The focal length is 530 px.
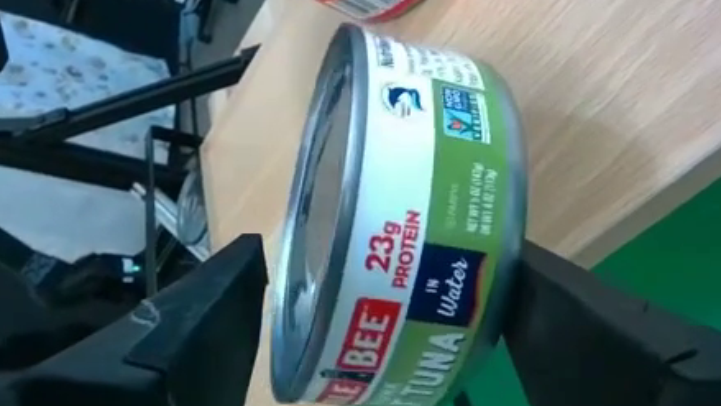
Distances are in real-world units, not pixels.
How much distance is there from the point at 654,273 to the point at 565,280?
0.216m

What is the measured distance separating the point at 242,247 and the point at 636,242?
0.797ft

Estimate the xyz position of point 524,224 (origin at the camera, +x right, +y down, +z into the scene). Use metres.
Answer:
(0.029, 0.004, 0.095)

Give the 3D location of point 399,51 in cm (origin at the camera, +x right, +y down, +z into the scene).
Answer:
(0.7, -2.8, 9.7)

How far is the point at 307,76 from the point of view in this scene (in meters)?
0.240

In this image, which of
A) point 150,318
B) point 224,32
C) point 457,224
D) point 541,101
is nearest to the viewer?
point 150,318

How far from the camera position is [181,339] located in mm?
64

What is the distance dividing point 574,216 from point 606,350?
65 millimetres

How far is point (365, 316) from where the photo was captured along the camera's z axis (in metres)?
0.092

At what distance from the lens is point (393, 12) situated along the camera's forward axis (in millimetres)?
189

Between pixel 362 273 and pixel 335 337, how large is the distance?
14mm

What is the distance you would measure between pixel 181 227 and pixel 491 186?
55.5 cm

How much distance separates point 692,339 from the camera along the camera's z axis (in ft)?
0.215

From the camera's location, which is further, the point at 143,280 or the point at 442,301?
the point at 143,280

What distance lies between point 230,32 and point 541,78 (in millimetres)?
3224

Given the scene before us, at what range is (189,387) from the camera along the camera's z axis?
0.065 m

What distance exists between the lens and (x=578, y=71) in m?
0.136

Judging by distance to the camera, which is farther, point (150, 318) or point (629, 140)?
point (629, 140)

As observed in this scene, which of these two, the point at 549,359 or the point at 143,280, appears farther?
the point at 143,280

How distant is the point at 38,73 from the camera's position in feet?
10.403

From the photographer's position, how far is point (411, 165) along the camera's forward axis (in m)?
0.088

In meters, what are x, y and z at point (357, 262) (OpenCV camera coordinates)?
(-0.001, 0.010, 0.088)

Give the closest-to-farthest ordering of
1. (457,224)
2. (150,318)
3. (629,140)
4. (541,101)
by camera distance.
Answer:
(150,318) → (457,224) → (629,140) → (541,101)
